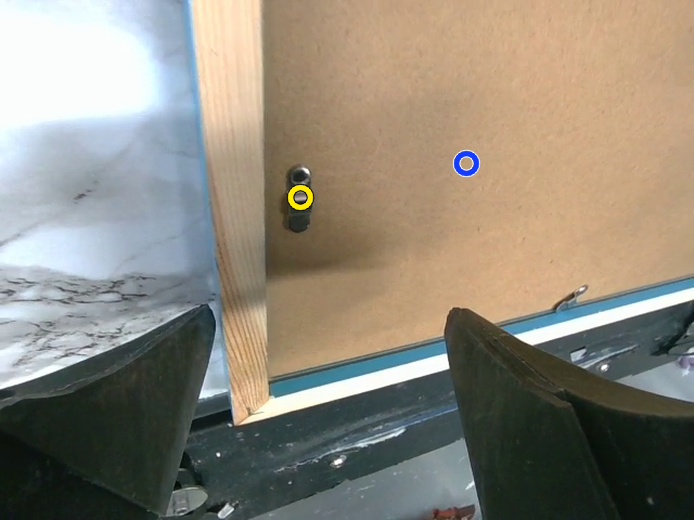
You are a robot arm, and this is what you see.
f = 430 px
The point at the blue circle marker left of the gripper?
no

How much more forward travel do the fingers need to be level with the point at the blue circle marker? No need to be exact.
5 cm

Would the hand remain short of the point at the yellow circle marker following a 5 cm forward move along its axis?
no

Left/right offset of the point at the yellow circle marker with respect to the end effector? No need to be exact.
left: 1 cm

